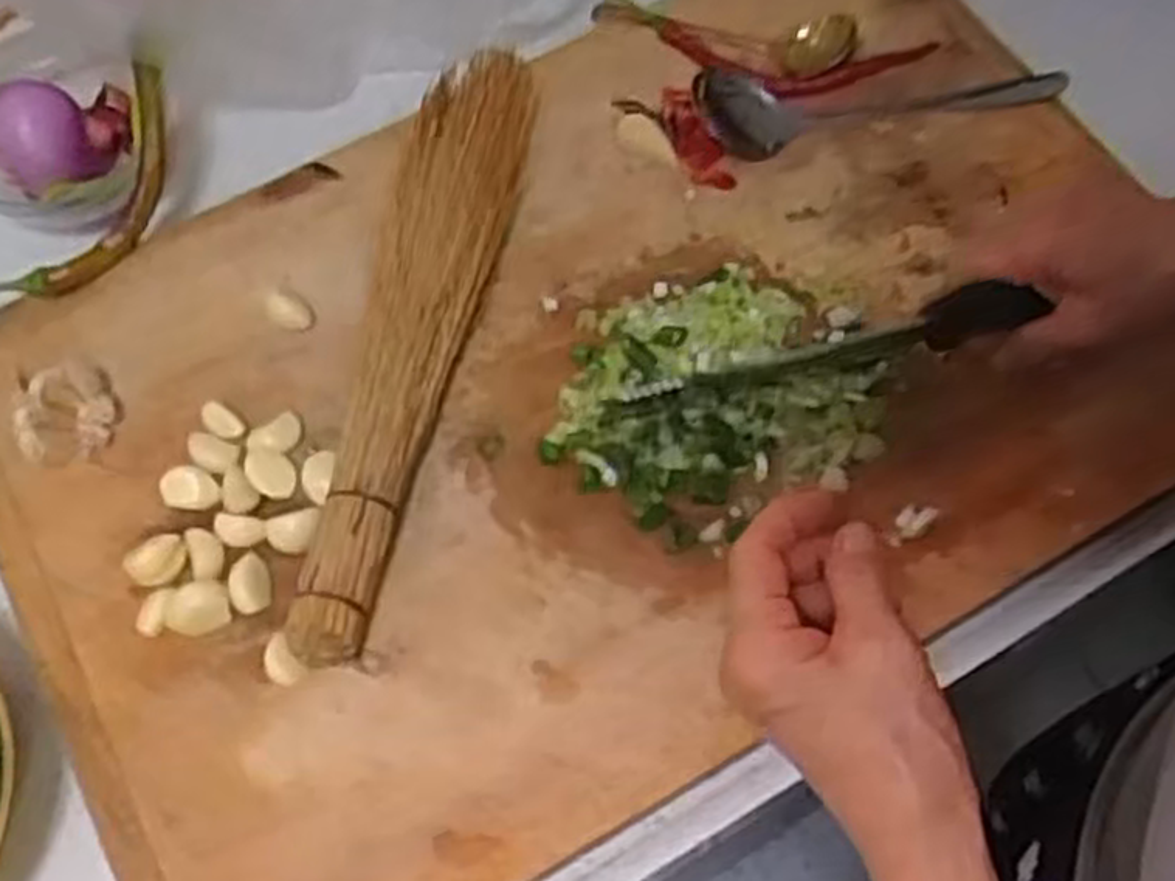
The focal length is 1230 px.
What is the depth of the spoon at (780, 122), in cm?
68.5
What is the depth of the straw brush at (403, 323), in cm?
61.7
